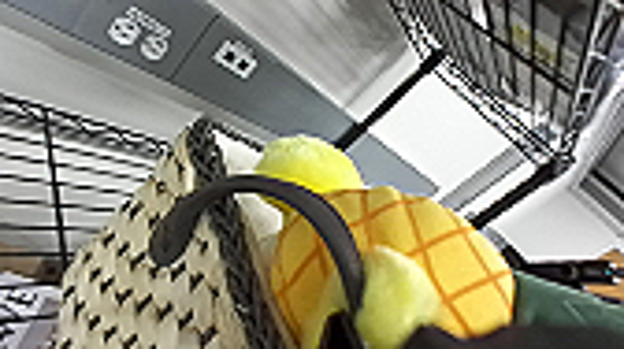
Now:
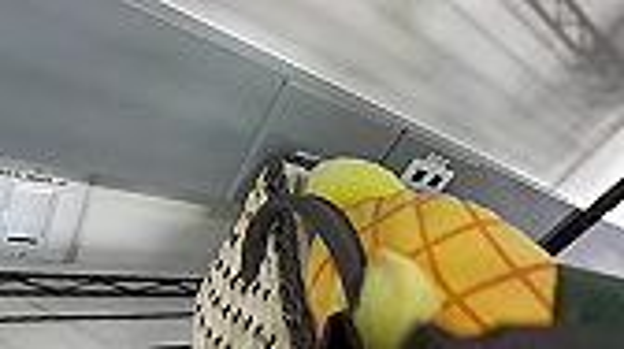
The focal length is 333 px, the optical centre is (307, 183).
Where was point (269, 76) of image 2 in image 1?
out of view
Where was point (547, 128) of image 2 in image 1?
[334, 55]
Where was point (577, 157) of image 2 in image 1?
[358, 87]
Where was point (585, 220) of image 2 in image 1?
[357, 130]
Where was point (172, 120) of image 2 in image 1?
out of view
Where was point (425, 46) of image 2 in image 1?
out of view
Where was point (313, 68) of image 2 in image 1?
out of view
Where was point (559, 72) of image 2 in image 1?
[338, 12]
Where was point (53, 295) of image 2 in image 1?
out of view
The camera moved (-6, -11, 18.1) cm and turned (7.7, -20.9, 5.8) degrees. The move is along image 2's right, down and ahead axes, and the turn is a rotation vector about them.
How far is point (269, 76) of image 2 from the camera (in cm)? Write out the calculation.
In image 1: out of view, so can't triangulate
Estimated depth ~ 23.7 cm
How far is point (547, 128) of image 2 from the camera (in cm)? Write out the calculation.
In image 1: (334, 55)
Lens distortion: small
Corrected for the turn = (334, 55) rotated by (-7.7, 20.9, -5.8) degrees = (450, 87)
Disparity in x = 450 - 547 = -97 px
Pixels from centre = 450 - 307 = 143 px
Depth = (focal length * move right - pixels from centre * move ahead) / disparity = (333 * (-6) - 143 * 18.1) / (-97) = (-1998 - 2588.3) / (-97) = -4586.3 / (-97) = 47.3 cm
